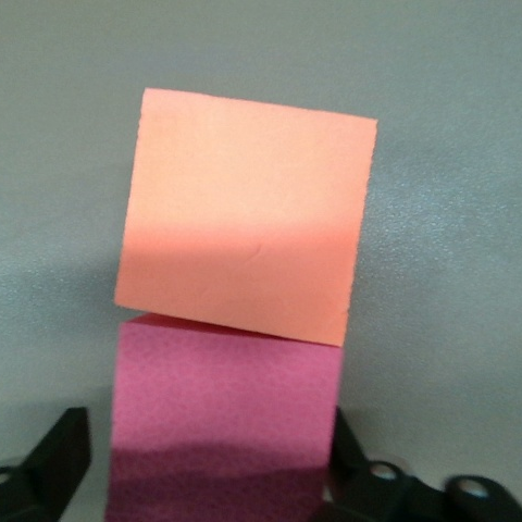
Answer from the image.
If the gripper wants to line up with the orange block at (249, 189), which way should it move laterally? right
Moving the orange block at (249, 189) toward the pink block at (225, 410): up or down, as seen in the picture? down
